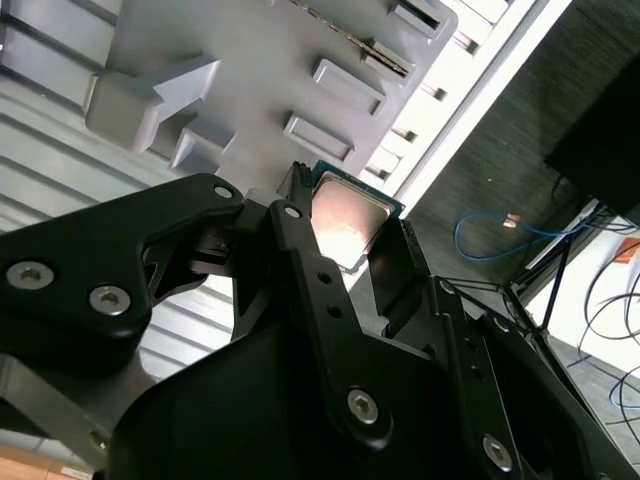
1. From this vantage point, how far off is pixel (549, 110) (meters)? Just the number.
1.133
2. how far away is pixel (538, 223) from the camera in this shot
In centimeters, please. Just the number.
132.2
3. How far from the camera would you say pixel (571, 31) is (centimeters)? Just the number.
103.0
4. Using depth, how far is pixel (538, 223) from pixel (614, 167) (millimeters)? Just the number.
372
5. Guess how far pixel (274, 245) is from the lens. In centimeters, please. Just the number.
9.9
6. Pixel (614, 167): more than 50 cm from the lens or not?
yes
